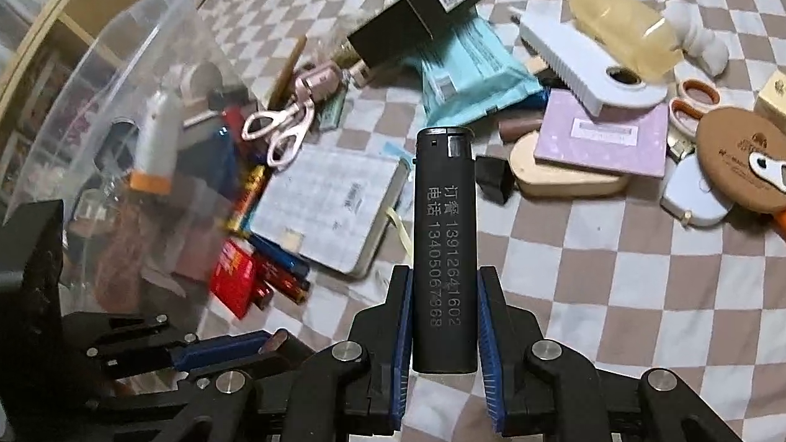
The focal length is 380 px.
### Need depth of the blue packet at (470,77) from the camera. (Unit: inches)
11.8

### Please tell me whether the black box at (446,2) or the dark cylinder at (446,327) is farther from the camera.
black box

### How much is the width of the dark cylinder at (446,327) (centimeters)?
1.9

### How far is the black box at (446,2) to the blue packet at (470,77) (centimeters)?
7.6

